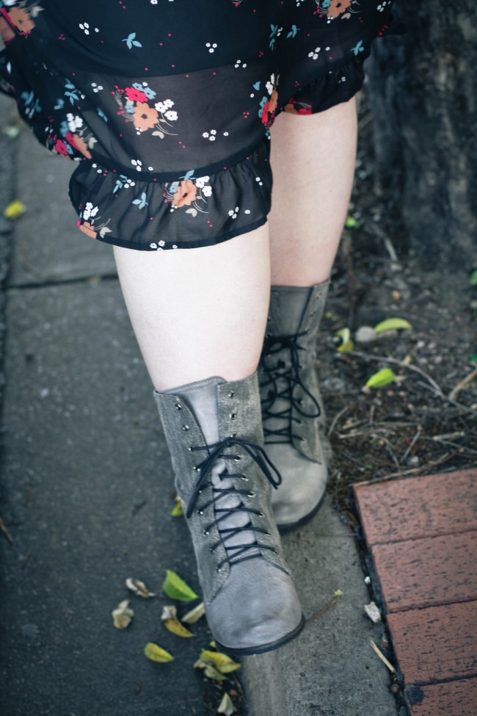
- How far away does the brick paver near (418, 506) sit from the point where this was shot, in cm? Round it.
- 114 centimeters
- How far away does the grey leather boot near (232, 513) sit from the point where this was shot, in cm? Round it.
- 103 centimeters
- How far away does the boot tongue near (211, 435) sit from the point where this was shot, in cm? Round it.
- 102 centimeters
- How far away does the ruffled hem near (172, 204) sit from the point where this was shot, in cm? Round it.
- 91 centimeters
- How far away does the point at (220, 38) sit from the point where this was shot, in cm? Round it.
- 86 centimeters
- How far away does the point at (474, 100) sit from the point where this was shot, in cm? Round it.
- 129 centimeters
